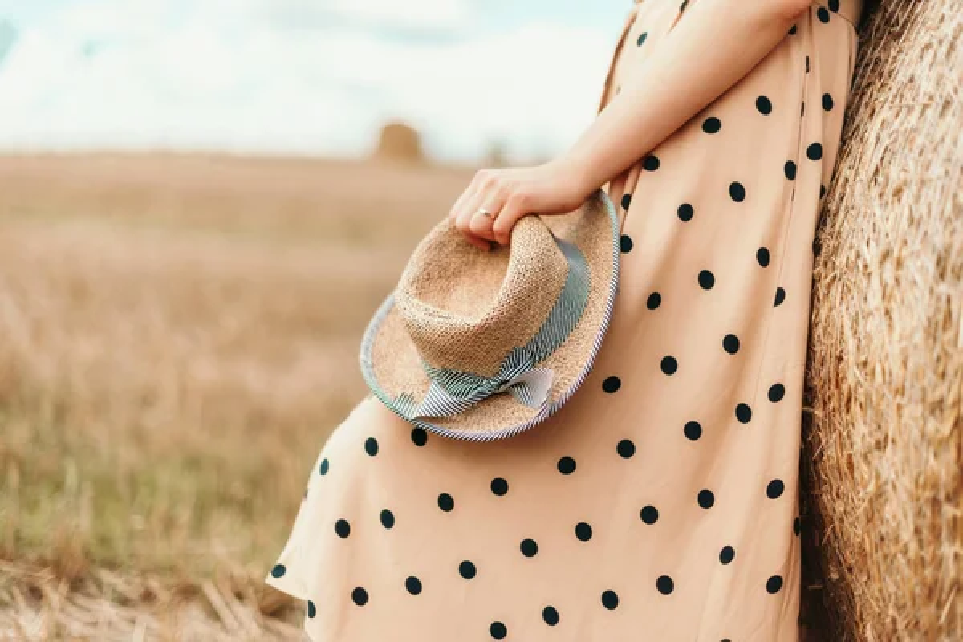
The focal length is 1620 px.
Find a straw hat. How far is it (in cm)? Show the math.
Pixel: (495, 325)
Endpoints: (382, 402), (617, 238)
Size in the image = √((617 - 382)² + (402 - 238)²) = 287 px
Physical size ≈ 27.0 cm
Depth = focal length · physical size / size in the image = 1620 · 27.0 / 287 = 152.4 cm
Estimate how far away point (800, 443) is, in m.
1.545
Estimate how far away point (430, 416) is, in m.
1.528
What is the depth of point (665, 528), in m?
1.551
